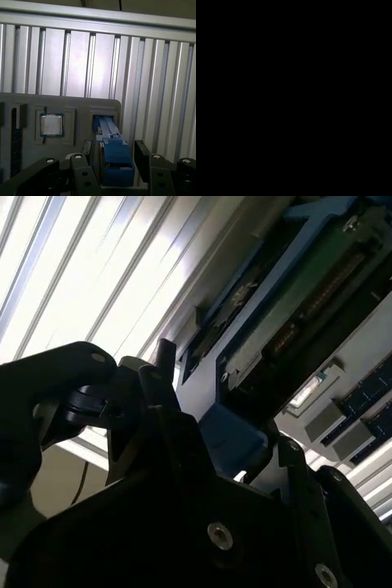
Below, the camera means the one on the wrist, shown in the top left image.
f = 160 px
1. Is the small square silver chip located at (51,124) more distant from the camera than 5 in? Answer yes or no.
Yes
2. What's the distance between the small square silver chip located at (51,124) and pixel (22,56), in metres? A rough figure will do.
0.12 m
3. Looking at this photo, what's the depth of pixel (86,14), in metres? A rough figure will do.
0.25 m
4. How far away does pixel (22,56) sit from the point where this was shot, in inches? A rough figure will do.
10 in
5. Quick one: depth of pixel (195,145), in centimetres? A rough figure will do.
26 cm
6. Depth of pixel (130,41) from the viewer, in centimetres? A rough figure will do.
25 cm
